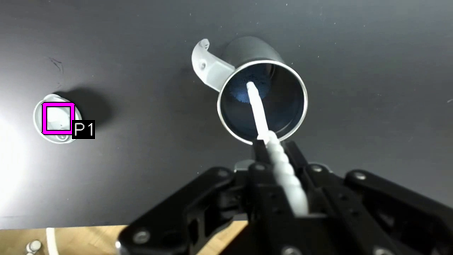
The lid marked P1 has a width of 9.4 centimetres.
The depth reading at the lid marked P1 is 48.9 centimetres.
